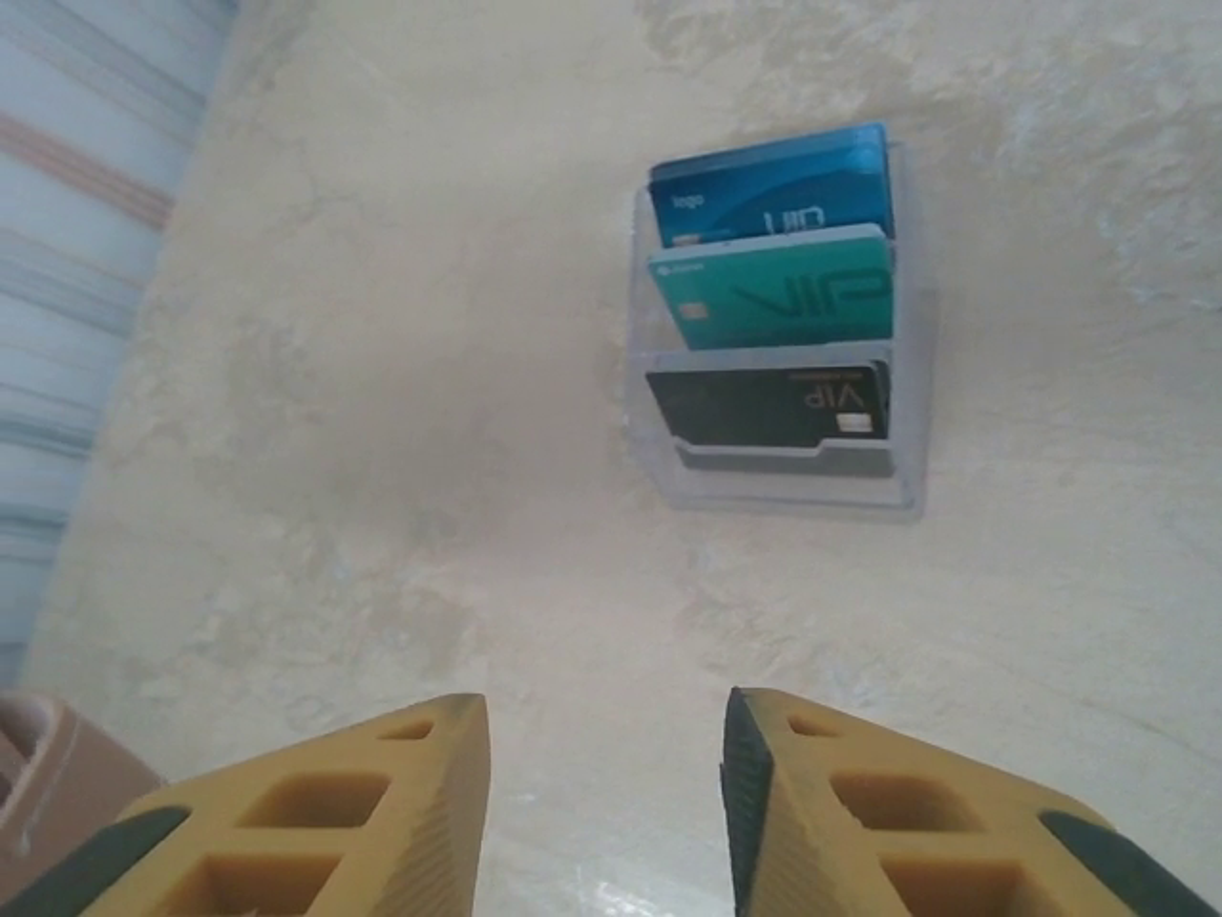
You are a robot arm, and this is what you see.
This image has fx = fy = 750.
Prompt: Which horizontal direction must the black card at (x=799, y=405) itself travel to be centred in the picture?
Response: left

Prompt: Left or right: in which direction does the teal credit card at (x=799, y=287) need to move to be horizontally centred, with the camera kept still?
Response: left

